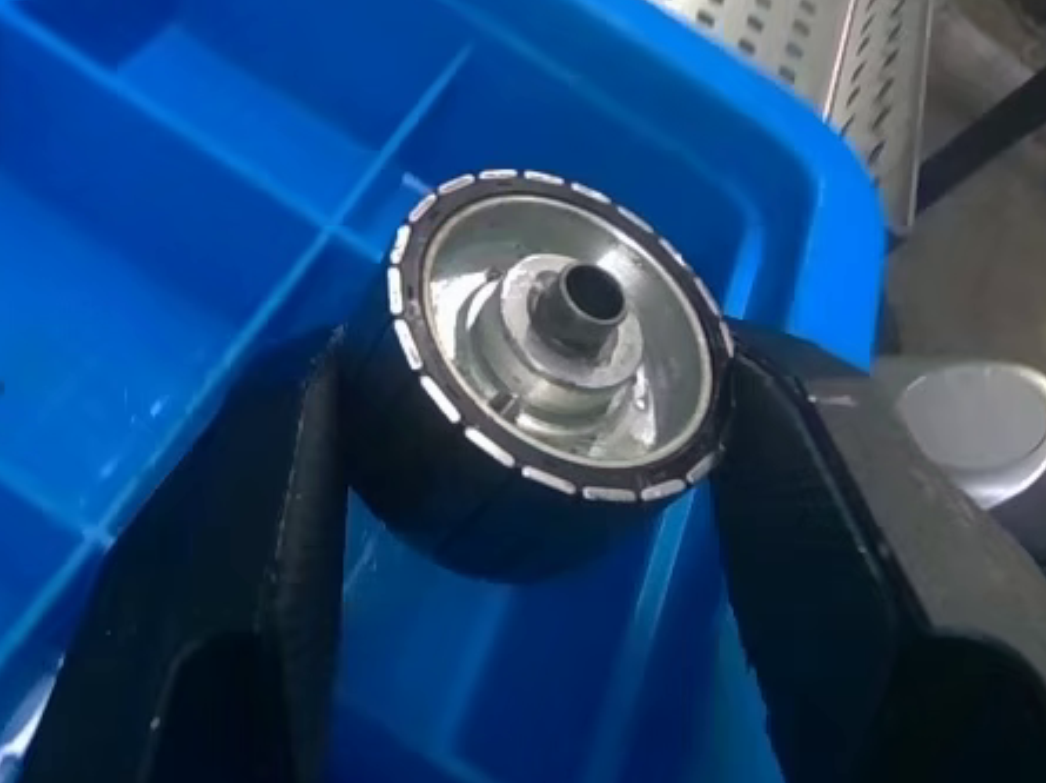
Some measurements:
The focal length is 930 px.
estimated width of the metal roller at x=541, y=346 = 36 mm.
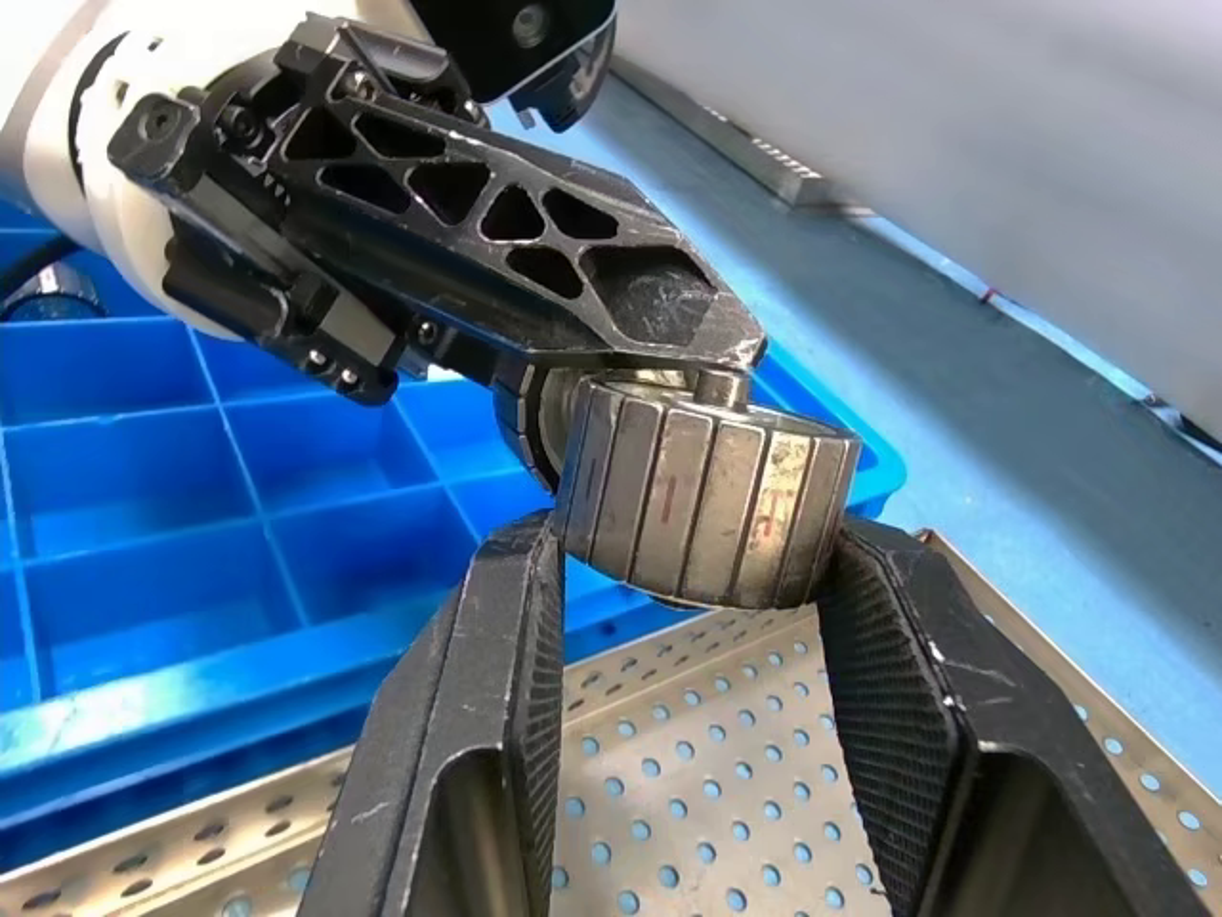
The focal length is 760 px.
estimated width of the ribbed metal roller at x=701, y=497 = 32 mm.
